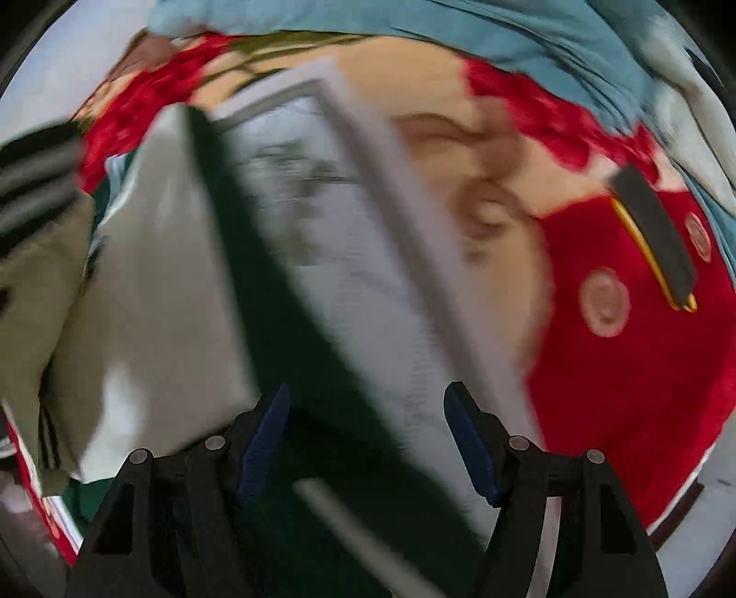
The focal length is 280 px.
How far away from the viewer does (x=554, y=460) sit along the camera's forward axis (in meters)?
0.065

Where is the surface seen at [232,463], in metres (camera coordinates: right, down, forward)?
(-0.040, 0.043, 0.065)

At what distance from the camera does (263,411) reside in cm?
9.0

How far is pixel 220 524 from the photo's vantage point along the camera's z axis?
1.71 inches

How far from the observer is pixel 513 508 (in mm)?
49

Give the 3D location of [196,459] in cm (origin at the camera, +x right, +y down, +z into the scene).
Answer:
(-5.1, 4.3, 6.3)

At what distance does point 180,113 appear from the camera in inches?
5.61

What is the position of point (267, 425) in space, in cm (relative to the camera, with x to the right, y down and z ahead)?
(-3.6, 3.9, 8.6)

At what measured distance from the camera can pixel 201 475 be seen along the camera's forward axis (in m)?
0.057

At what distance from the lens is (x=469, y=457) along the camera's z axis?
7.9cm

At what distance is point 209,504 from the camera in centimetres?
4.9

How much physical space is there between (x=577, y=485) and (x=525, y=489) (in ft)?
0.066

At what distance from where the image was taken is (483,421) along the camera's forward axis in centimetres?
8.4
